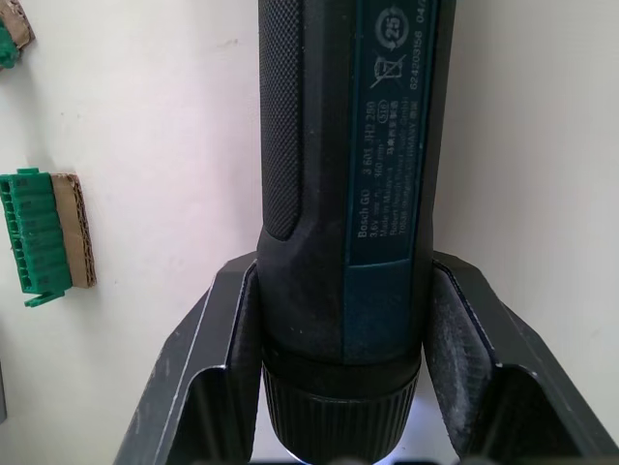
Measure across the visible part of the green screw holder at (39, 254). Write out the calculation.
Physical span ~ 5.0 cm
Edge pixels: (21, 170), (49, 301)
Apparent span = sqrt((49 - 21)**2 + (301 - 170)**2) = 134 px
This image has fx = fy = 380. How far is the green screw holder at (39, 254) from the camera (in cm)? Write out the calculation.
Depth = focal length * physical span / apparent span = 380 * 5.0 / 134 = 14.2 cm
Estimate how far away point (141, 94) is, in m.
0.118
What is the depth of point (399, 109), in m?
0.061
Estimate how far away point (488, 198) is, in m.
0.095
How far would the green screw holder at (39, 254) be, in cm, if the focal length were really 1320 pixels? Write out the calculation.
Depth = focal length * physical span / apparent span = 1320 * 5.0 / 134 = 49.3 cm
